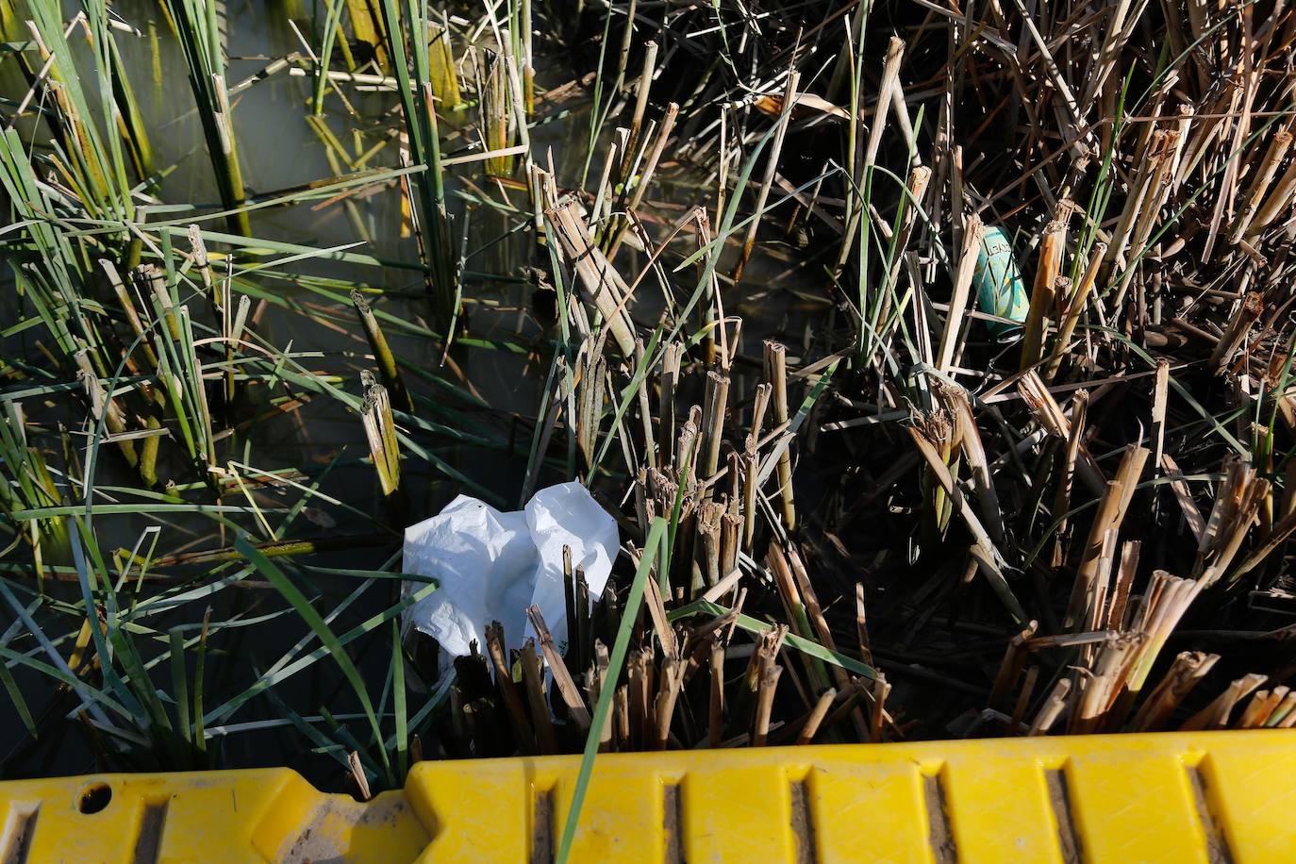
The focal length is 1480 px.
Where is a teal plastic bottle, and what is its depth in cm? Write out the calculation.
Location: (1000, 285)
Endpoints: (989, 225), (1008, 340)
Apparent span = √((1008 - 989)² + (340 - 225)²) = 117 px
True span ≈ 14.7 cm
Distance from the camera = focal length × true span / apparent span = 1480 × 14.7 / 117 = 185.9 cm
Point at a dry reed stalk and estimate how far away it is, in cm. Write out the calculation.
Location: (870, 148)
Endpoints: (839, 273), (896, 37)
Apparent span = √((896 - 839)² + (273 - 37)²) = 243 px
True span ≈ 29.2 cm
Distance from the camera = focal length × true span / apparent span = 1480 × 29.2 / 243 = 177.8 cm
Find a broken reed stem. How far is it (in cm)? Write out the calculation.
Location: (769, 174)
Endpoints: (738, 280), (797, 73)
Apparent span = √((797 - 738)² + (280 - 73)²) = 215 px
True span ≈ 26.9 cm
Distance from the camera = focal length × true span / apparent span = 1480 × 26.9 / 215 = 185.2 cm
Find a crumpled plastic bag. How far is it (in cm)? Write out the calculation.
Location: (505, 564)
Endpoints: (404, 616), (616, 523)
Apparent span = √((616 - 404)² + (616 - 523)²) = 232 px
True span ≈ 25.2 cm
Distance from the camera = focal length × true span / apparent span = 1480 × 25.2 / 232 = 160.8 cm
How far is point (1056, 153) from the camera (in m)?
1.884
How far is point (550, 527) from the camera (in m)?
1.591
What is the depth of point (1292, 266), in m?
1.858
